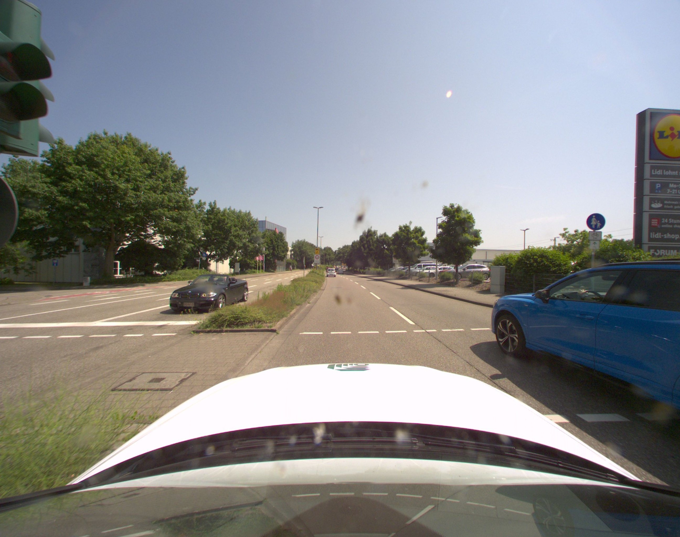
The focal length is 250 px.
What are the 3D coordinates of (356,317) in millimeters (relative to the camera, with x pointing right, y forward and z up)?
(376, 7914, -1555)

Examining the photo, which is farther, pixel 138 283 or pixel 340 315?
pixel 138 283

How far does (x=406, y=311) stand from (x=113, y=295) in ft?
59.5

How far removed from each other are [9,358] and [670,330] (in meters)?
8.97

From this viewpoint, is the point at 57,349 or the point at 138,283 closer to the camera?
the point at 57,349

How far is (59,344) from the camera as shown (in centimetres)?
526

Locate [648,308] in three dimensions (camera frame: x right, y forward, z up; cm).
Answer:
(303, 254, -41)

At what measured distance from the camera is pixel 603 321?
2807mm

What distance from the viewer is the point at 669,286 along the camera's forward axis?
2.41 metres

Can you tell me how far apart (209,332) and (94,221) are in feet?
83.4

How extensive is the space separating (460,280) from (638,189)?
39.0 ft

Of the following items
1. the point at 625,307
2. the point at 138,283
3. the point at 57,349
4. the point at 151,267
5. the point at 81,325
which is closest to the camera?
the point at 625,307

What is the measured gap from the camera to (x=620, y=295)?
3.09 meters

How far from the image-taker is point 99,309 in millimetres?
9806

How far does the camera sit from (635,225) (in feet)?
34.0

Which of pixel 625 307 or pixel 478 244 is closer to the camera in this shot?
pixel 625 307

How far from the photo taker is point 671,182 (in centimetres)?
1007

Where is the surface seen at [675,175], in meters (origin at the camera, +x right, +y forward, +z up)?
(13.16, 10.12, 3.60)

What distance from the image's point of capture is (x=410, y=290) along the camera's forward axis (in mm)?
17587

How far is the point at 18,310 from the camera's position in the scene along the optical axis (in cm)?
1012

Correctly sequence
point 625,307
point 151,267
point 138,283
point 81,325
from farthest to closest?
point 151,267
point 138,283
point 81,325
point 625,307

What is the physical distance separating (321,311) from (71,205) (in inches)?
994

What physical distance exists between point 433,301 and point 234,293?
28.3 feet
